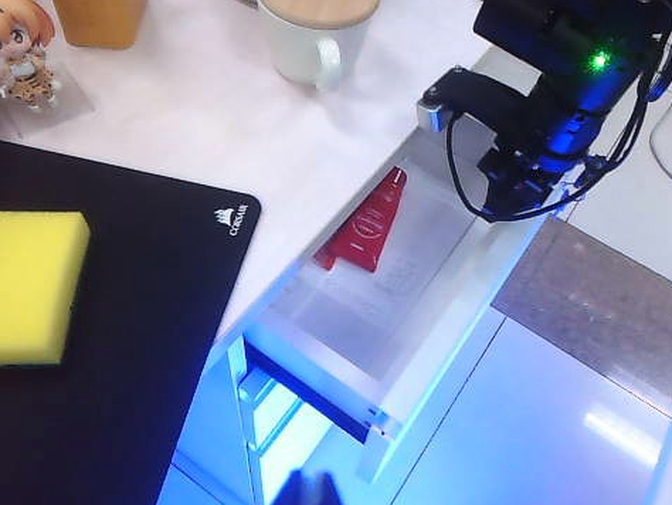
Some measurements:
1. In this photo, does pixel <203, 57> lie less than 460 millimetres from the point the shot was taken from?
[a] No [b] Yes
[a]
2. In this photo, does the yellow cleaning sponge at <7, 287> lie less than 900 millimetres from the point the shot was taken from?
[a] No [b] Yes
[b]
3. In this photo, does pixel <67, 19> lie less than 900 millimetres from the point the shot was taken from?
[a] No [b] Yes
[b]
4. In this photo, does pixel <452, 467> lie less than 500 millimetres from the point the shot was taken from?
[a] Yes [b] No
[b]
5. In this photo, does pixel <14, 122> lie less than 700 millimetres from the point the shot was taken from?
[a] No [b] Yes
[b]
